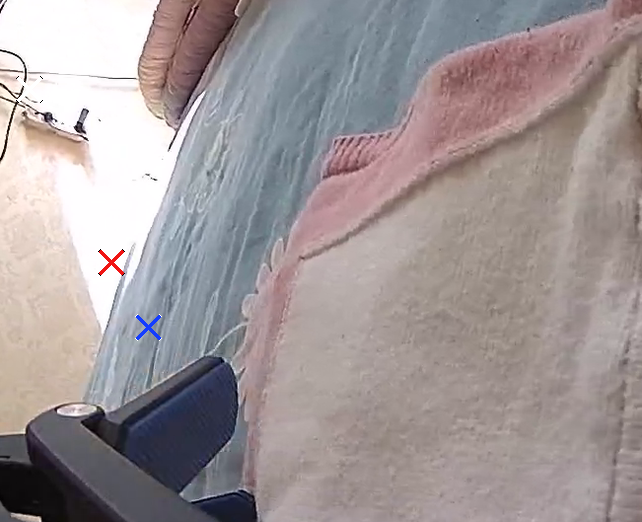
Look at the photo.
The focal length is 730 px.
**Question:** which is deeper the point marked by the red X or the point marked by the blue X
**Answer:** The point marked by the red X.

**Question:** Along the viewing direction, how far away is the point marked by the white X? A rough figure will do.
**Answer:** Approx. 214 cm.

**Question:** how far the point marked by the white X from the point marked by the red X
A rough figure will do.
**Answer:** Approx. 61 cm.

